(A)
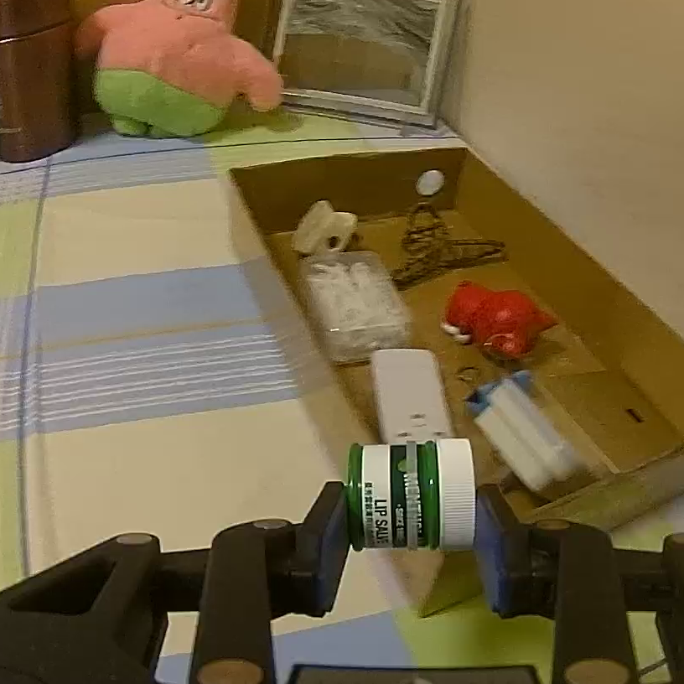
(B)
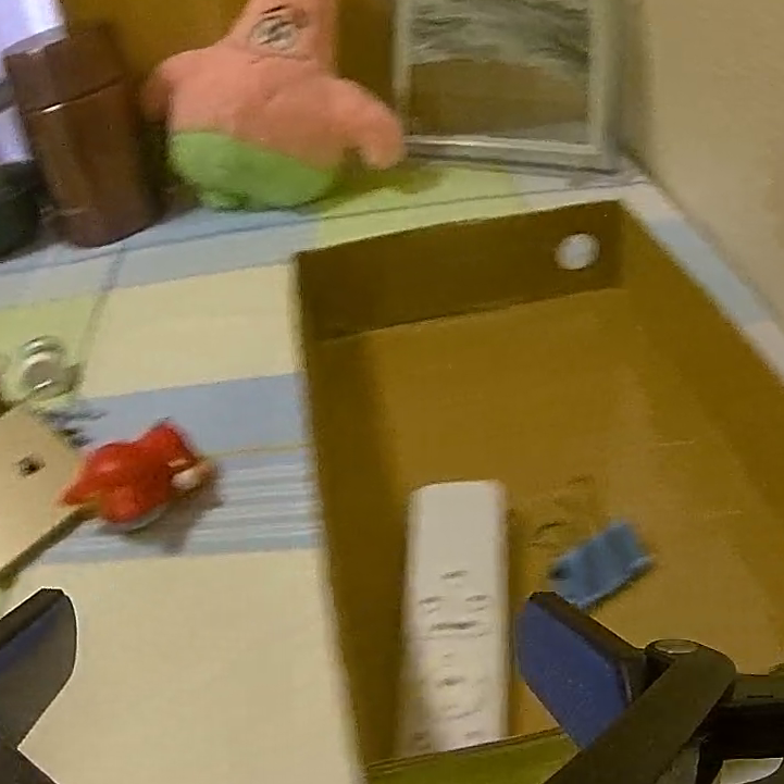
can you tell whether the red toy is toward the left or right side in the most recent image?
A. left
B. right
A. left
